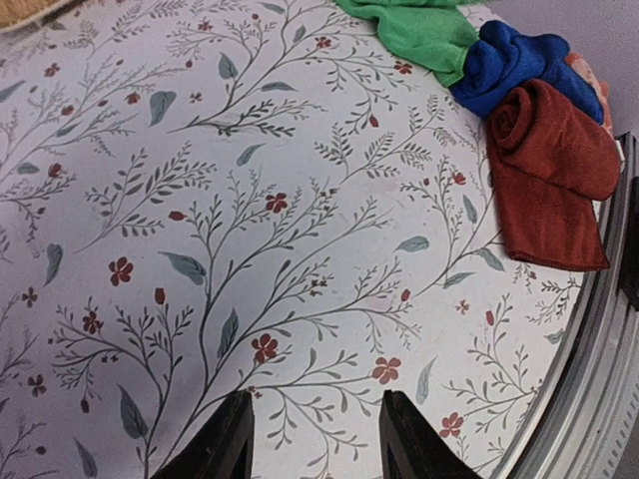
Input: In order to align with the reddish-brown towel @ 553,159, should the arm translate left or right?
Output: Right
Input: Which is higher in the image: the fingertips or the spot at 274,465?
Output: The fingertips
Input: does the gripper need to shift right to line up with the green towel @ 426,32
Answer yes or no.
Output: Yes
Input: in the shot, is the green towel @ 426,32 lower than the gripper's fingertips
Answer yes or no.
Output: No
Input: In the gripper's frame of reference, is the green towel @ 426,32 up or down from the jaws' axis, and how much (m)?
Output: 0.142 meters up
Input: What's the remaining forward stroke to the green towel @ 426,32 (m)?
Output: 0.257 meters
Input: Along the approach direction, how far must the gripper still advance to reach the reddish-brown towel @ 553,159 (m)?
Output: 0.180 meters
